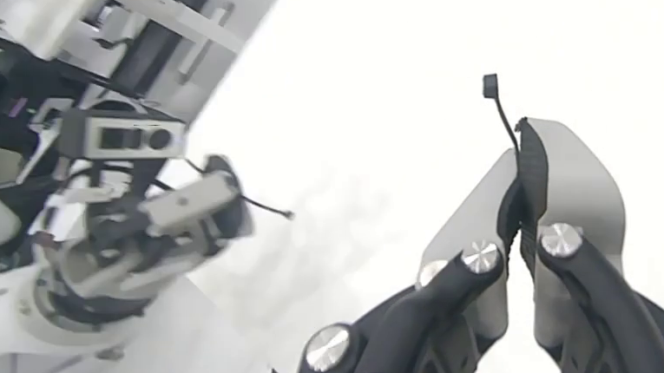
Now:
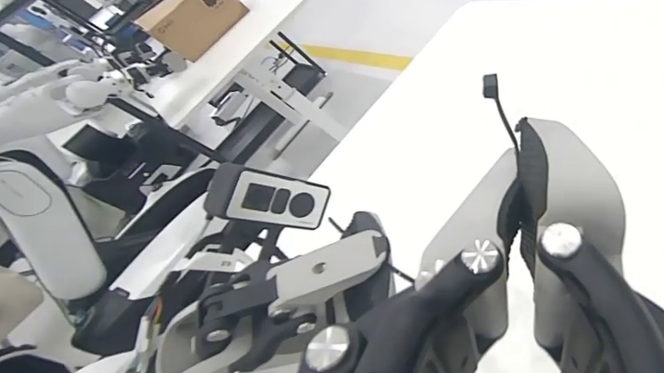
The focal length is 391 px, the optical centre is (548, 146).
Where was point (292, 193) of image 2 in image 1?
[147, 131]
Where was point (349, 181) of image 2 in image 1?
[245, 107]
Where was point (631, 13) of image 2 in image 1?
out of view
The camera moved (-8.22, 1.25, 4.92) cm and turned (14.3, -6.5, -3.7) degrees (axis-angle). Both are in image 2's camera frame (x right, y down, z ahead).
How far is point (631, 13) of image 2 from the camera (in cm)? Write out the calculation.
Same point in image 1: out of view, so can't triangulate
Depth ~ 48.0 cm
